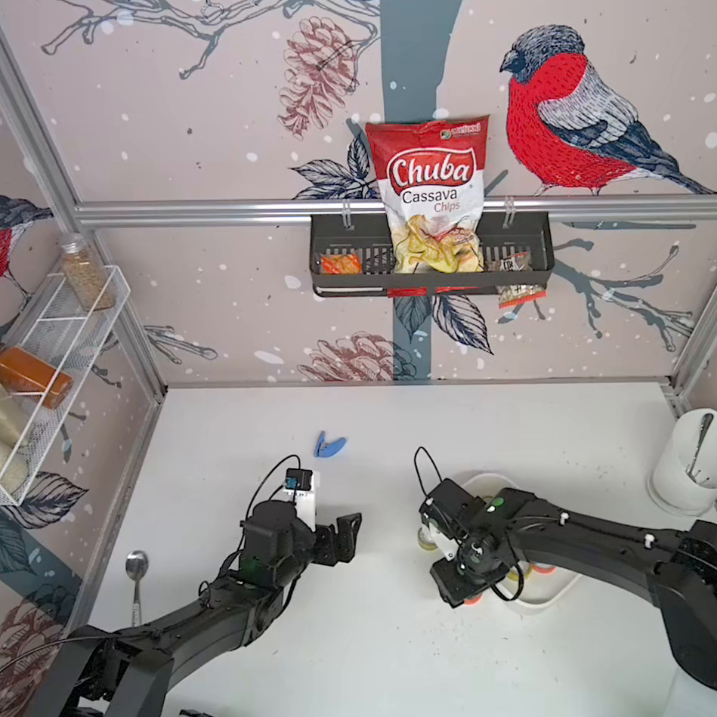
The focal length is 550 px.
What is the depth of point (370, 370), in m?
1.249
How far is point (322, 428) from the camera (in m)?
1.152
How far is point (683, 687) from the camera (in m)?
0.557
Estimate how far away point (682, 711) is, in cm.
58.6
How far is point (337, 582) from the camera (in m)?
0.929
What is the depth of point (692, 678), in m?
0.512
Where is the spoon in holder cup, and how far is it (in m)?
(705, 425), 0.964 m
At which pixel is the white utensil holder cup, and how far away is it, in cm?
(697, 464), 97.6 cm
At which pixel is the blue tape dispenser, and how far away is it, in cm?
(325, 448), 109.2 cm
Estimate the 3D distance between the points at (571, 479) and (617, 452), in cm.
11.7
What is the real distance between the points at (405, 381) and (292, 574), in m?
0.627
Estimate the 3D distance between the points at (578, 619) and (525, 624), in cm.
8.8
